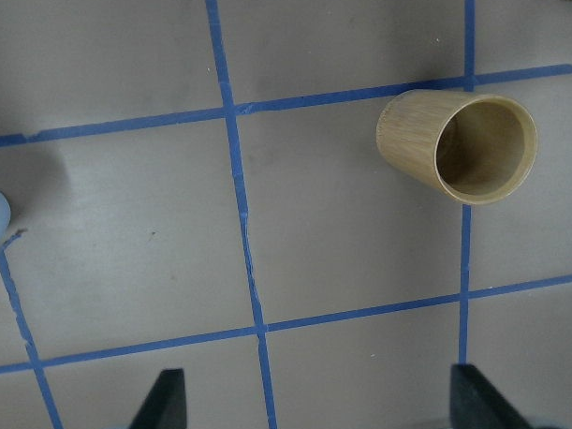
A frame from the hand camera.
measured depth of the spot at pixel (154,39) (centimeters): 39
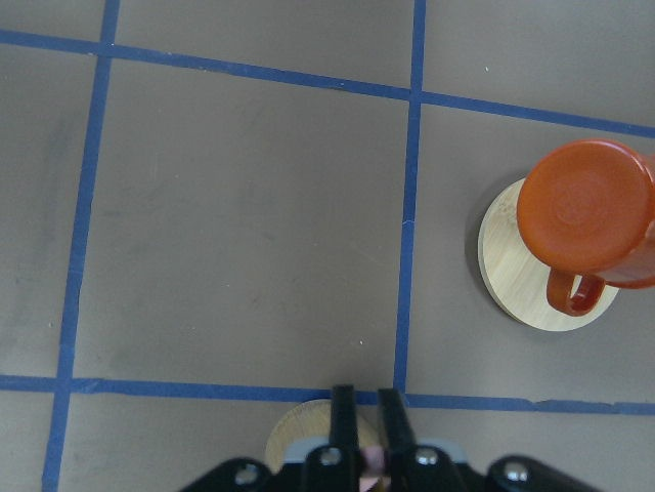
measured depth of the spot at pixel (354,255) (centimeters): 36
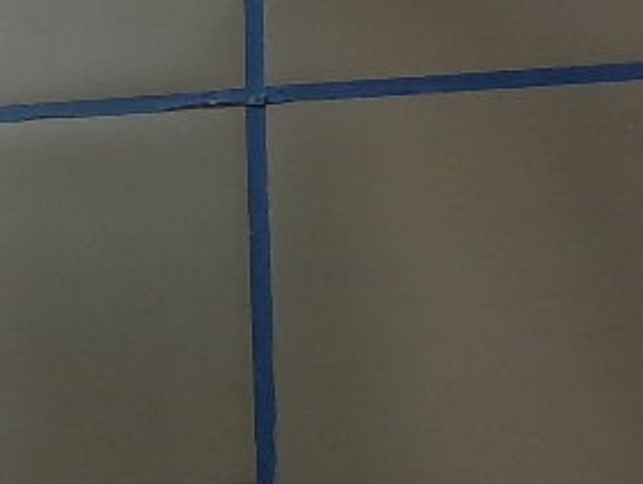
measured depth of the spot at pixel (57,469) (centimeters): 47
